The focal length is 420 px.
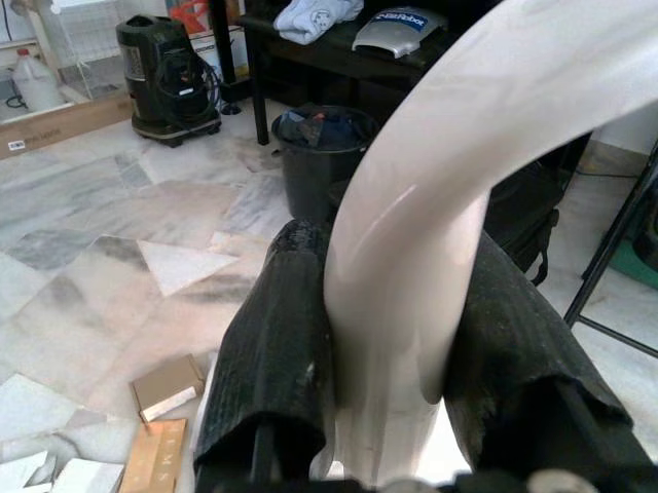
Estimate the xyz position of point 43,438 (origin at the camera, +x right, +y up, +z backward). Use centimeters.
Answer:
(-51.8, -36.0, -73.6)

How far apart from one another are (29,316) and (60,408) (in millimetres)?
259

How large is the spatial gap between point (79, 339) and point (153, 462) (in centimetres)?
34.8

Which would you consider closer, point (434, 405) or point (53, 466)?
point (434, 405)

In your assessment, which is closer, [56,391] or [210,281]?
[56,391]

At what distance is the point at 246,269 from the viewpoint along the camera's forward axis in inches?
41.36

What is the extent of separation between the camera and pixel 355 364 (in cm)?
6.5

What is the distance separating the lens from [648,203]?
680mm

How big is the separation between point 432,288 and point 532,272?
3.497 ft

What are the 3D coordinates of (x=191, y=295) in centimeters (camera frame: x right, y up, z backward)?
(-33.3, -13.5, -98.0)

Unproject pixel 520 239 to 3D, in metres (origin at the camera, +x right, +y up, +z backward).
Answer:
(0.386, -0.002, -0.837)

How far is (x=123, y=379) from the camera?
32.26 inches

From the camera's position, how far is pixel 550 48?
0.054 m

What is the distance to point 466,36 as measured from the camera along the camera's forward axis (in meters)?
0.063

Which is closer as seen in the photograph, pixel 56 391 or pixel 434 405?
pixel 434 405

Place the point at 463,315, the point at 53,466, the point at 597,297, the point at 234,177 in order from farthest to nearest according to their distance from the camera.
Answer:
the point at 234,177
the point at 597,297
the point at 53,466
the point at 463,315

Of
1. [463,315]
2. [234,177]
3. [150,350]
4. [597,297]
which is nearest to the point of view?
[463,315]

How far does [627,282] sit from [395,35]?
87.6cm

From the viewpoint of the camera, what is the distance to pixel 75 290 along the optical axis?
0.971m

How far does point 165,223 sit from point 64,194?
14.25 inches

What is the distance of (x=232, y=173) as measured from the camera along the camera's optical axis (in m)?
1.378

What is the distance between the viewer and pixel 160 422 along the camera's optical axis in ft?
2.437

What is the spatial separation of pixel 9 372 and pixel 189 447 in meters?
0.423
